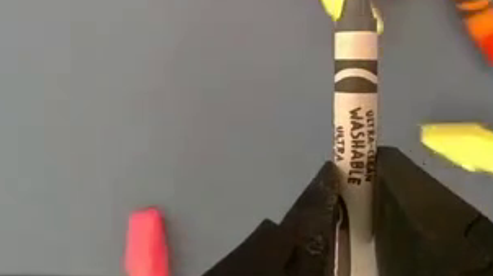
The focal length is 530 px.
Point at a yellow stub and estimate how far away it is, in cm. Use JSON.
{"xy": [484, 151], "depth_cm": 13.2}
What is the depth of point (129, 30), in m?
0.149
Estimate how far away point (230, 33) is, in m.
0.146
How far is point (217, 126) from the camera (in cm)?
14.8
